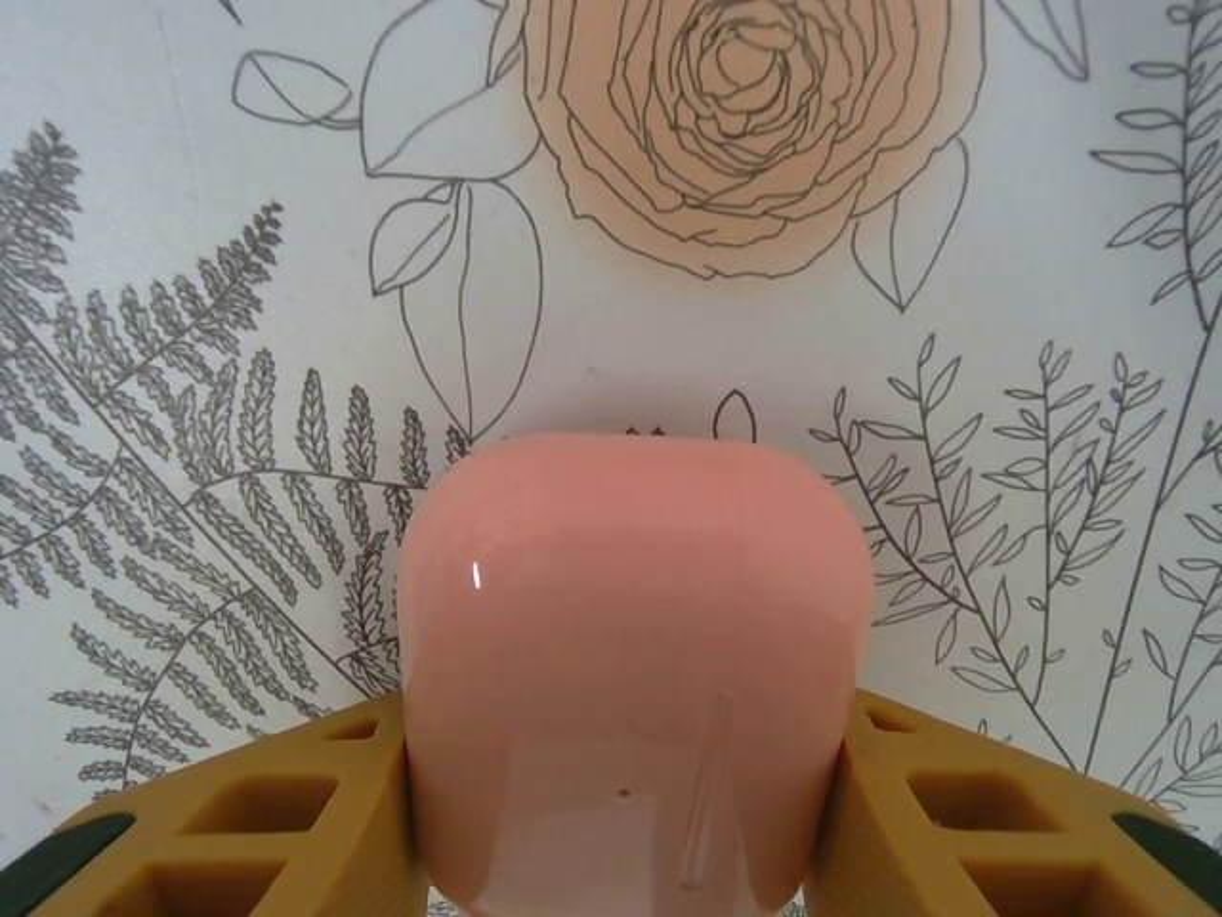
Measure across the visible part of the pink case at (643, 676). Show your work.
Actual span ≈ 4.2 cm
Endpoints: (405, 676), (854, 676)
Span in pixels = 854 - 405 = 449 px
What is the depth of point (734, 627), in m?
0.064
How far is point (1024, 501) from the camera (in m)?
0.084
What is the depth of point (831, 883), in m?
0.079
